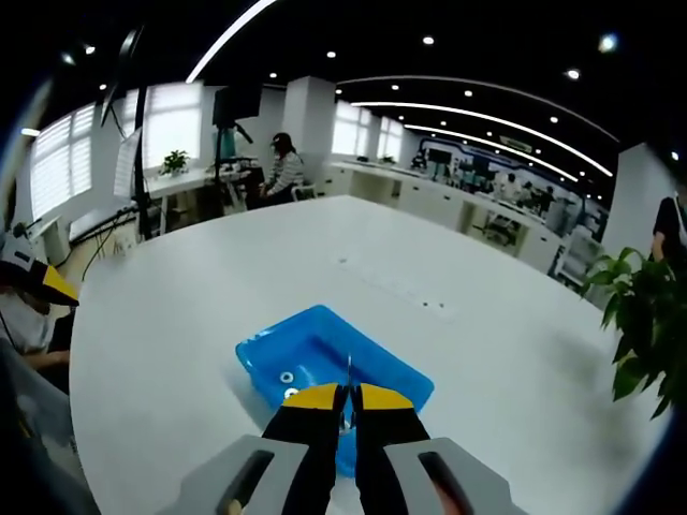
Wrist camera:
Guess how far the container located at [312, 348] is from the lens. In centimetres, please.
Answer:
28
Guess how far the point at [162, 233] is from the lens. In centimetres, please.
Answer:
151
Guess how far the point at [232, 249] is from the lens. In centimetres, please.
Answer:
49
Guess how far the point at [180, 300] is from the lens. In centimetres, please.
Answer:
31
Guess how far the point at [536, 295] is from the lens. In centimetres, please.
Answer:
47
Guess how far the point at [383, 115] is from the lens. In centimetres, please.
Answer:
497
